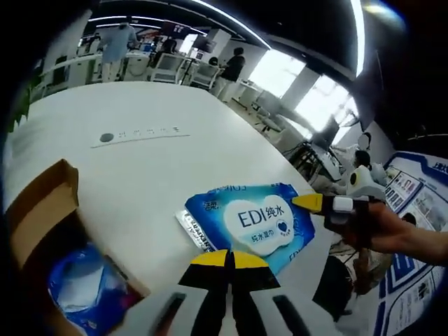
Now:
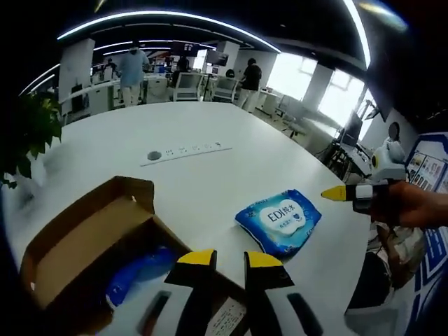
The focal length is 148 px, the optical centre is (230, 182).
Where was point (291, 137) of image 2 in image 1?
[262, 132]
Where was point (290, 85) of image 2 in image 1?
[272, 81]
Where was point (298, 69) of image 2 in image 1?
[284, 68]
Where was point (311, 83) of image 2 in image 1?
[293, 83]
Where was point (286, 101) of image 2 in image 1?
[265, 96]
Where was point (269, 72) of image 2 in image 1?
[254, 66]
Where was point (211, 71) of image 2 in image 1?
[195, 56]
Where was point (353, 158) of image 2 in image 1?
[323, 161]
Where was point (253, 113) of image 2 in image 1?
[228, 103]
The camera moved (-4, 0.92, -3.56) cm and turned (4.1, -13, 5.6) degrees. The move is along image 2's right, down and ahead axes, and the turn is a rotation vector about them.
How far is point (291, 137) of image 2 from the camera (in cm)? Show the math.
In image 1: (262, 132)
Lens distortion: too large to triangulate
Depth ≈ 256.3 cm
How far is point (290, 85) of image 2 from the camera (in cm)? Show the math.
In image 1: (272, 81)
Lens distortion: too large to triangulate
Depth ≈ 350.3 cm
